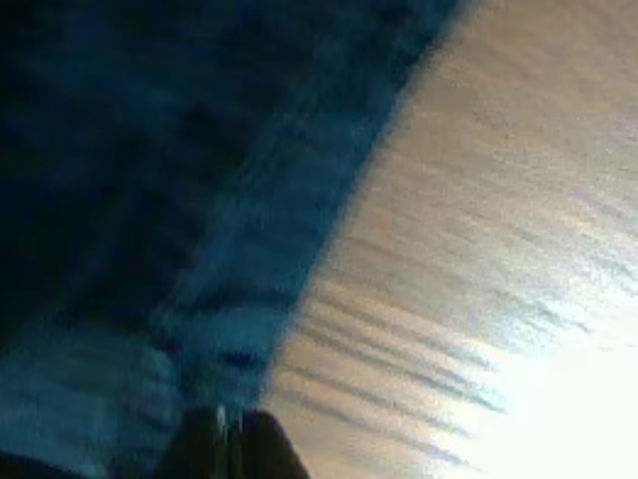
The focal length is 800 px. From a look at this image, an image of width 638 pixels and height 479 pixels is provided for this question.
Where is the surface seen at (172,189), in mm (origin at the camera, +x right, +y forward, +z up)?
(-35, 183, 12)

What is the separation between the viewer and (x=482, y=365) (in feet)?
0.658

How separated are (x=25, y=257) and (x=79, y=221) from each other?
0.058ft

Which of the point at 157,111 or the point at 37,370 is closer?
the point at 157,111

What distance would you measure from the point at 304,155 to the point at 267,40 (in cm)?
2.7

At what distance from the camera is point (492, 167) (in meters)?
0.179

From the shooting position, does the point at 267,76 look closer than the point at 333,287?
Yes

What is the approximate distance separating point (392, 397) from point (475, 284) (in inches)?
1.48

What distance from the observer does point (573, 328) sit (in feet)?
0.636

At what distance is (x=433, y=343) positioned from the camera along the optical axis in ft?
0.654

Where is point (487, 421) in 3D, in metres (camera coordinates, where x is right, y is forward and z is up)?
(0.041, 0.207, -0.044)

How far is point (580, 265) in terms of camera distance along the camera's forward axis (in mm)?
187

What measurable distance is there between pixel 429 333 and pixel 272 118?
0.214 ft

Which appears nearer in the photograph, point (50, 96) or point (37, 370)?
point (50, 96)

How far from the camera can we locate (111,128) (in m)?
0.179

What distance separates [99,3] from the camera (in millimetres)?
166

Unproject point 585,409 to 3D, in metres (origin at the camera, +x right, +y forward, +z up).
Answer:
(0.063, 0.203, -0.040)

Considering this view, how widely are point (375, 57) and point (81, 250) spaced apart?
84 millimetres

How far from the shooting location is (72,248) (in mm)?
190

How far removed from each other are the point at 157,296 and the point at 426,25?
9.0 cm

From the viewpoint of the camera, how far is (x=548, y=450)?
20.9cm
